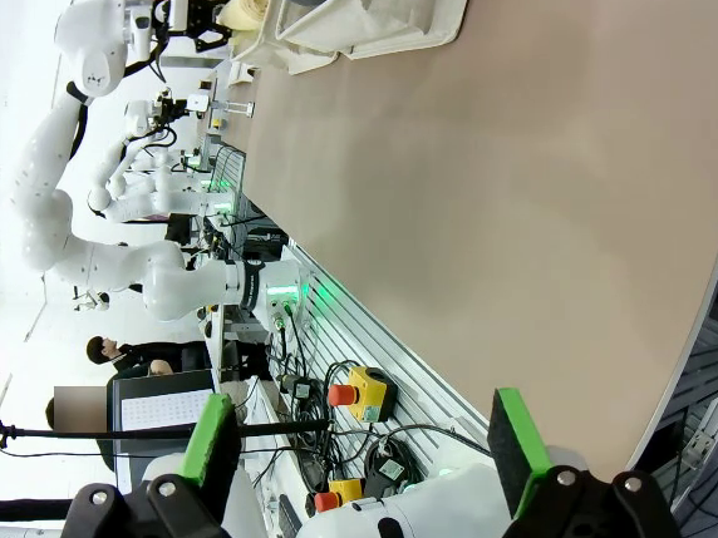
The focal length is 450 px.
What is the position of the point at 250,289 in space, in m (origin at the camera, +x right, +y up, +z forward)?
(-0.279, -0.050, 1.144)

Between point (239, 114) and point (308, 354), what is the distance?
5.620 feet

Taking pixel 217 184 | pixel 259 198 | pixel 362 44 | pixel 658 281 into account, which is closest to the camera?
pixel 658 281

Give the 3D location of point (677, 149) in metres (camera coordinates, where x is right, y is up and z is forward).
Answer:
(0.189, 0.073, 0.217)

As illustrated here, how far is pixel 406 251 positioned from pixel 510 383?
0.194 metres

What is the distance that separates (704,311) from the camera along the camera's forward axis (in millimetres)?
205

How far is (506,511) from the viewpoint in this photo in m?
0.469

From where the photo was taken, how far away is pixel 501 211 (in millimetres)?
356

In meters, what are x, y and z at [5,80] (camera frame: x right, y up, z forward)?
(-4.164, 2.269, 3.834)

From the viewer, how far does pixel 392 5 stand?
1.247 ft

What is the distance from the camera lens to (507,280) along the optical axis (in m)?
0.346

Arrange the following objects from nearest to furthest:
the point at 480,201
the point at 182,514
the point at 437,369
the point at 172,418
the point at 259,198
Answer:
the point at 182,514 → the point at 480,201 → the point at 437,369 → the point at 259,198 → the point at 172,418

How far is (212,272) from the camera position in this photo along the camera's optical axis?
1.075m

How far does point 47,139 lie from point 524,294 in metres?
0.840

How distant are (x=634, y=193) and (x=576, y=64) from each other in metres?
0.110

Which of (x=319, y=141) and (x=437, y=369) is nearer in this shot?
(x=437, y=369)

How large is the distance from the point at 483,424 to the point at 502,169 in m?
0.343

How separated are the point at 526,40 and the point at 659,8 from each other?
128mm

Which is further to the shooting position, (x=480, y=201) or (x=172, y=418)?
(x=172, y=418)

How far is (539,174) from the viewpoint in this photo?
319 millimetres

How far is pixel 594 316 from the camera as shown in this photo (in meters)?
0.271

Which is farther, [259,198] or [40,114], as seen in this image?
[40,114]

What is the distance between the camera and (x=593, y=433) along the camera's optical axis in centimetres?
26.1
